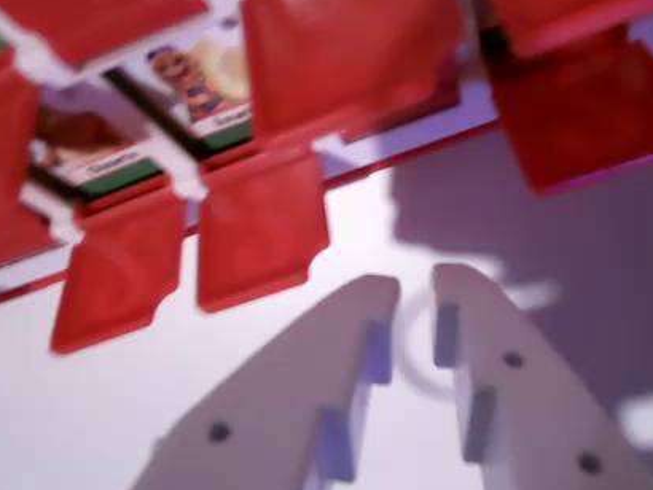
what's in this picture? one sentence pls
A blurry close-up of a pale two-fingered gripper over a white surface, next to a red board with flip-up flaps and picture cards.
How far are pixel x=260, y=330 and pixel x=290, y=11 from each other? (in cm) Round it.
10 cm.
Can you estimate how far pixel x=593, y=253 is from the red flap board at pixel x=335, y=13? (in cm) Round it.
9 cm.
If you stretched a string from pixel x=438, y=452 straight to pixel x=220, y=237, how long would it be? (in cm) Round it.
9 cm.
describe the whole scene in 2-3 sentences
A red game board with hinged flaps runs across the top of the view, with a couple of illustrated cards showing where flaps are open. Two light-coloured gripper fingers reach in from the bottom over a white surface. The lighting has a purple tint and there's a shadow on the right.
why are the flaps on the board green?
They're red, not green.
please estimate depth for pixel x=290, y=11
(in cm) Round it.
7 cm.
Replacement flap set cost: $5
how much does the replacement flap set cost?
The replacement flap set costs $5.
